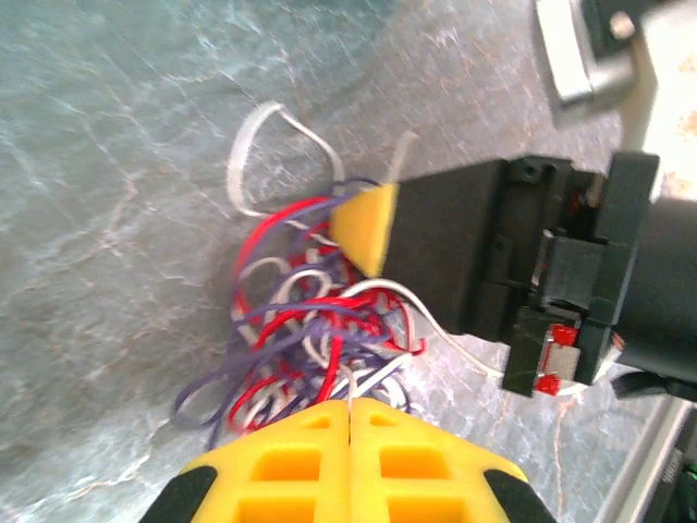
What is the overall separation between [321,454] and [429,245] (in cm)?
8.7

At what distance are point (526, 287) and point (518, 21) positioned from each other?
0.913 ft

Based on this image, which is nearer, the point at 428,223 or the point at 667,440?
the point at 428,223

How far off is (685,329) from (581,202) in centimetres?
4.2

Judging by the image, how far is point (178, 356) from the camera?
14.1 cm

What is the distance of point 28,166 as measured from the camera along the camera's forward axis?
0.123 m

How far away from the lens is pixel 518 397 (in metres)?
0.253

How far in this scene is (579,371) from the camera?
11.0cm

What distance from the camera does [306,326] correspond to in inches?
6.07

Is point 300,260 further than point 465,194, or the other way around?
point 300,260

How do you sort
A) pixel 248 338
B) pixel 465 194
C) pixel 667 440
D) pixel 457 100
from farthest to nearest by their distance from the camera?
1. pixel 667 440
2. pixel 457 100
3. pixel 248 338
4. pixel 465 194

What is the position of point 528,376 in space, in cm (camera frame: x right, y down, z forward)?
(5.0, 3.1, 11.4)

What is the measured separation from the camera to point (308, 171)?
0.183 m

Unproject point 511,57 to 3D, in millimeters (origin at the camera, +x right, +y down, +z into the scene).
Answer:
(121, -148, 305)

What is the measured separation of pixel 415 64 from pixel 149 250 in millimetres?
177

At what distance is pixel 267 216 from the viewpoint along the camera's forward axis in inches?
6.60

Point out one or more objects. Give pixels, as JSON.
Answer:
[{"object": "cables", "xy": [292, 323]}]

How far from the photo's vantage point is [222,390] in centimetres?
14.8
